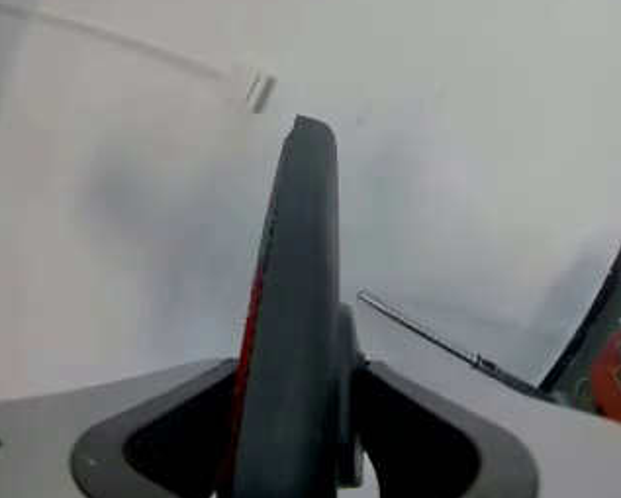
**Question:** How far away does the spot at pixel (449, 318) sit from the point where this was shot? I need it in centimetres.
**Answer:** Roughly 76.6cm from the viewpoint.

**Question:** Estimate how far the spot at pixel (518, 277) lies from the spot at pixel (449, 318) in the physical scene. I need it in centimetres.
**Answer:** About 22.8cm apart.

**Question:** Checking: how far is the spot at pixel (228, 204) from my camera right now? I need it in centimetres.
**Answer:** It's 69.0cm away.

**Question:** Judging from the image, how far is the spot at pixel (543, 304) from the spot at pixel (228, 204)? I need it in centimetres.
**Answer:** Estimated: 94.4cm.

